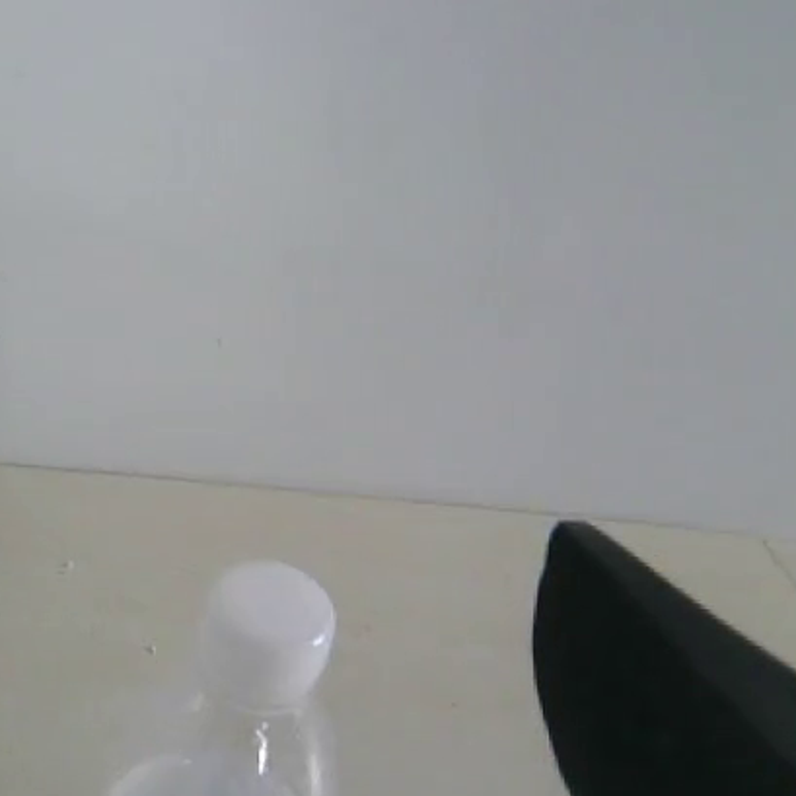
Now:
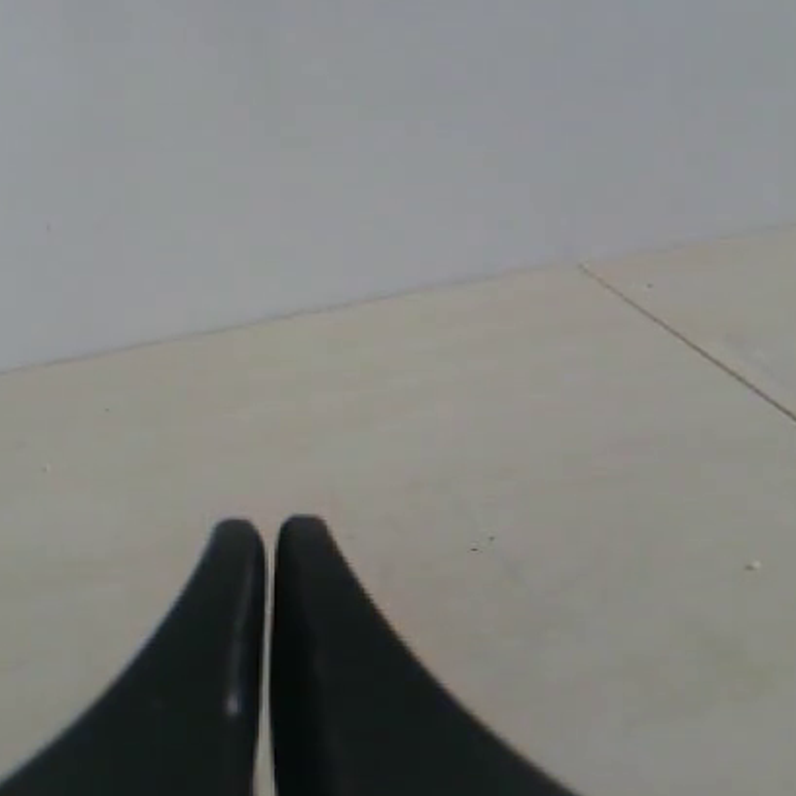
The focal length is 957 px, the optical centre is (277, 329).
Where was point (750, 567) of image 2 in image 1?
out of view
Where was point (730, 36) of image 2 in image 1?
out of view
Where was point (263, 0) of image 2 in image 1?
[539, 200]
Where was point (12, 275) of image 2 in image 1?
[158, 393]
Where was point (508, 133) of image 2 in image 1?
[737, 401]
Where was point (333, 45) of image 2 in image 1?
[593, 265]
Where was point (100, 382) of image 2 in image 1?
[216, 540]
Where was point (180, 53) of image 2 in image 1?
[427, 227]
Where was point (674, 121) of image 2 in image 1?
out of view
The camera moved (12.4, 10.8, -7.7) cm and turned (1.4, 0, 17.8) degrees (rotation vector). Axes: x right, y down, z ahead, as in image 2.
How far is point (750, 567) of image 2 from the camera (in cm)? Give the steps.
Same point in image 1: out of view, so can't triangulate
Depth: about 41.3 cm
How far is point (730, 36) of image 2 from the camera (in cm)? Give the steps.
Same point in image 1: out of view, so can't triangulate
Depth: about 67.4 cm
